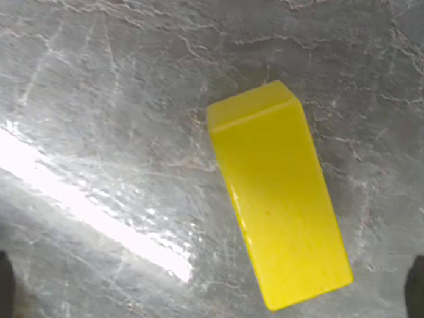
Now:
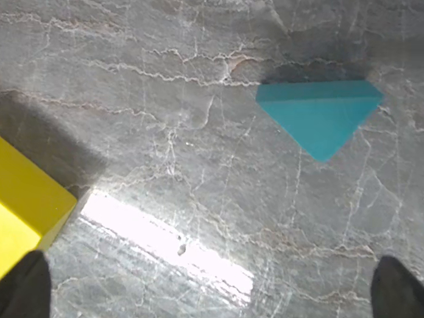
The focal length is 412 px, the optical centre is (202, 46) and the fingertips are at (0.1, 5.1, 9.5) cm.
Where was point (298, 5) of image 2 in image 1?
out of view
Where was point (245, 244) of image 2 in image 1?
out of view
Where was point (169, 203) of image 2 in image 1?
[365, 27]
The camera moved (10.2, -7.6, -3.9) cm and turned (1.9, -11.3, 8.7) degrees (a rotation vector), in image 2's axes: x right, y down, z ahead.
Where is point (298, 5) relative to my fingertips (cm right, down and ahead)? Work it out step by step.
Same point in image 1: out of view, so can't triangulate
Depth by eye ≈ 16.1 cm
Right of the camera = (x − centre x) × depth / focal length = (298 − 202) × 16.1 / 412 = 3.8 cm
Down from the camera = (y − centre y) × depth / focal length = (5 − 46) × 16.1 / 412 = -1.6 cm
Offset = (right, down, depth) − fingertips = (3.8, -1.6, 16.1) − (0.1, 5.1, 9.5) = (3.7, -6.7, 6.6) cm
Would closing now pinch that exact spot? no
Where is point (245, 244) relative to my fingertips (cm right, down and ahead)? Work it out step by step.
Same point in image 1: out of view, so can't triangulate
Depth by eye ≈ 17.3 cm
Right of the camera ≈ 1.8 cm
Down from the camera ≈ 7.8 cm
Offset = (right, down, depth) − fingertips = (1.8, 7.8, 17.3) − (0.1, 5.1, 9.5) = (1.7, 2.7, 7.8) cm
Would closing now pinch that exact spot? no
